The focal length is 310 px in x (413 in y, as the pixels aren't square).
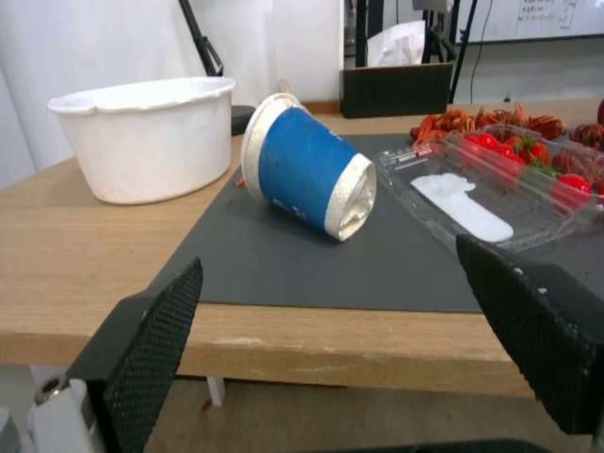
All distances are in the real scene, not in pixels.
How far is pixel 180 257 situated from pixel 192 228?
47 mm

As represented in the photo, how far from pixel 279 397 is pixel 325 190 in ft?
3.065

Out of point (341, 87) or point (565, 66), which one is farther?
point (565, 66)

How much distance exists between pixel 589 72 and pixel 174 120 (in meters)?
3.210

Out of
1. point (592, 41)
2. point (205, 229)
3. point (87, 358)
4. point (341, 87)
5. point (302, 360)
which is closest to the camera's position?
point (87, 358)

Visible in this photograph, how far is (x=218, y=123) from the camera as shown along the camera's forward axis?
38.8 centimetres

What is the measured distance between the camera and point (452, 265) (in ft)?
0.780

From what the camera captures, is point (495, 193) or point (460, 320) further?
point (495, 193)

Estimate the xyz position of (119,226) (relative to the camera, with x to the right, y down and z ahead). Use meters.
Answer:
(-0.195, -0.003, 0.330)

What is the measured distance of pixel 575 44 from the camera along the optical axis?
2263mm

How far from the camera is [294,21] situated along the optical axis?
0.676 meters

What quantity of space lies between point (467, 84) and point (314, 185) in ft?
8.790

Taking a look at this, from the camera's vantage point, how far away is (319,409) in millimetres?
1019

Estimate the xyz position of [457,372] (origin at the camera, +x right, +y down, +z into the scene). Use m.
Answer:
(0.091, 0.061, 0.174)

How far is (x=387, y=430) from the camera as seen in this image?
95.1 centimetres

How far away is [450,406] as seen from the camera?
999 mm

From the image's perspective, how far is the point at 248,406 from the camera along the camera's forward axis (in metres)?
1.047

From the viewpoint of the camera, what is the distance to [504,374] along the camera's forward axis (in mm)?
170

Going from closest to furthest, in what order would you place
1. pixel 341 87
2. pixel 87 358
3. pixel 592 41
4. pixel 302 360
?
pixel 87 358 < pixel 302 360 < pixel 341 87 < pixel 592 41

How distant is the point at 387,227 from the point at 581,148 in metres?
0.240

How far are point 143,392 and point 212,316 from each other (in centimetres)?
13.8

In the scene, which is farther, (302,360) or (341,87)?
(341,87)

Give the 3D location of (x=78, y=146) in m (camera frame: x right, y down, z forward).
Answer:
(-0.252, -0.073, 0.348)
